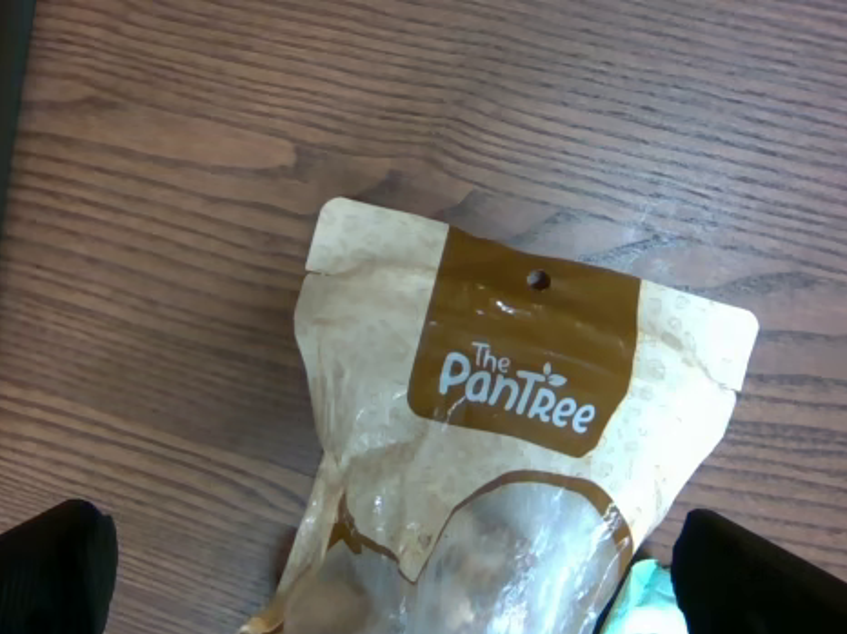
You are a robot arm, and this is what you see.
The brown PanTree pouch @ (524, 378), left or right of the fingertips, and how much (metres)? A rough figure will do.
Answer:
0.04 m right, approximately.
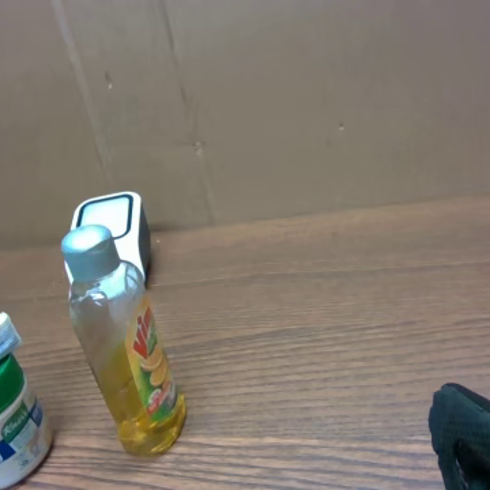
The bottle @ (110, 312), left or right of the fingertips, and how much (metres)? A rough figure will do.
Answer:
0.07 m left, approximately.
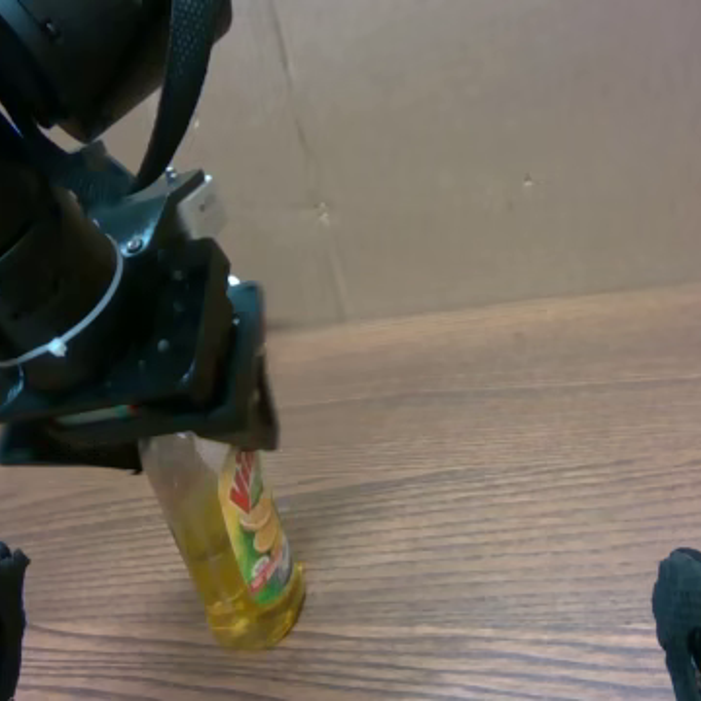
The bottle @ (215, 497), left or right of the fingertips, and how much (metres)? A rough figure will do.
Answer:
0.06 m left, approximately.
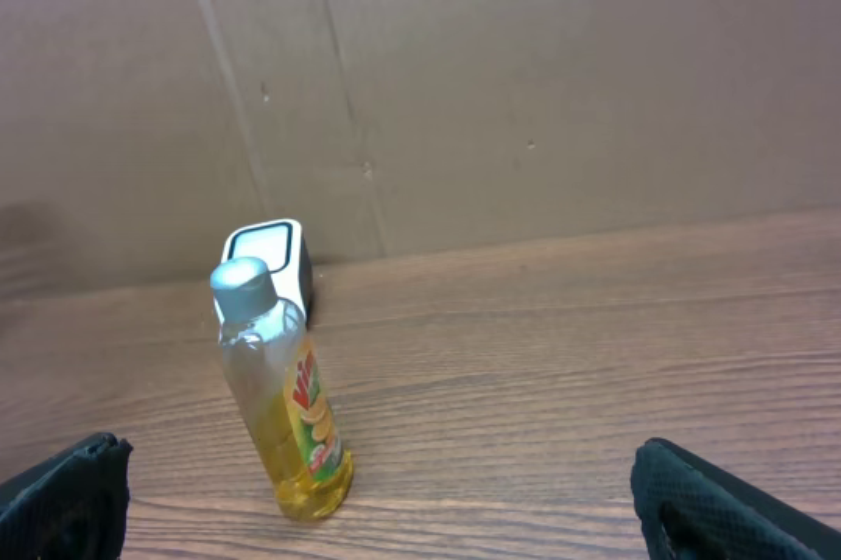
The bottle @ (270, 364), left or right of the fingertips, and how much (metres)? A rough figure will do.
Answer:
0.07 m left, approximately.
